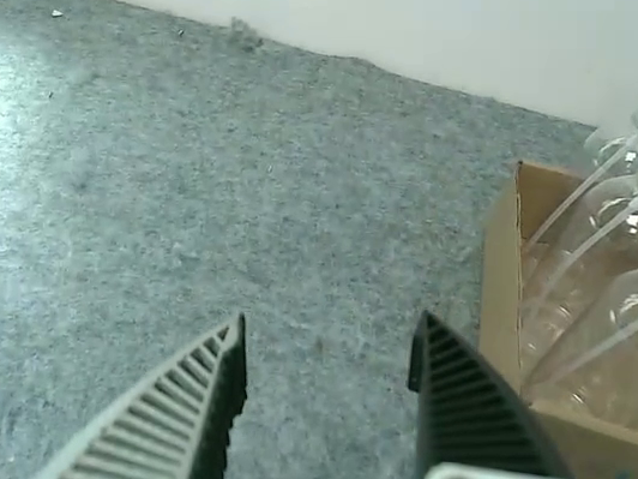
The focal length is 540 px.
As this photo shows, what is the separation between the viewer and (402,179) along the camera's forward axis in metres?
0.347

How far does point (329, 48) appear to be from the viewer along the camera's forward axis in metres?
0.473

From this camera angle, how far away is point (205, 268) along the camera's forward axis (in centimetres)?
27.7

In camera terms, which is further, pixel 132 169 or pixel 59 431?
pixel 132 169

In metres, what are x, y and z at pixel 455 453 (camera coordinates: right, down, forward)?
(0.021, 0.033, 0.084)

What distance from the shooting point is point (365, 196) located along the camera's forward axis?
1.090ft

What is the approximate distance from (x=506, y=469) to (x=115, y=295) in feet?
0.709

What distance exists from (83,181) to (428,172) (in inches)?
8.34

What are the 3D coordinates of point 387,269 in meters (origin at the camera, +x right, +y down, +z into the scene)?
(0.038, 0.016, 0.297)

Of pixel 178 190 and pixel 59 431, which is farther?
pixel 178 190

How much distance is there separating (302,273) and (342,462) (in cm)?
10.2

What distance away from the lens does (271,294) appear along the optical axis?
0.892ft

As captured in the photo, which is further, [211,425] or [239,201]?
[239,201]

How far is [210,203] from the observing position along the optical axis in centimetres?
31.1

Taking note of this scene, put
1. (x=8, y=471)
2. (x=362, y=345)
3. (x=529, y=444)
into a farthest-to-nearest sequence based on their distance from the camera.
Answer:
(x=362, y=345)
(x=8, y=471)
(x=529, y=444)

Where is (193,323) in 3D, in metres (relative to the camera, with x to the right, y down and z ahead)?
(-0.059, 0.039, 0.252)

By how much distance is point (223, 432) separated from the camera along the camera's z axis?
4.11 inches

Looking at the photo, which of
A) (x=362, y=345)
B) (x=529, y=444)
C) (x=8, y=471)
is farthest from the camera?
(x=362, y=345)

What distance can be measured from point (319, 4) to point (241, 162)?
0.636 ft

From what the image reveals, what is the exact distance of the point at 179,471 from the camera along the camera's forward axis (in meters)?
0.082

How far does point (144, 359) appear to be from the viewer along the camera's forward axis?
0.234 metres

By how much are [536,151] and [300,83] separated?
17.8cm

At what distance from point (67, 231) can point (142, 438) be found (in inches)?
8.70
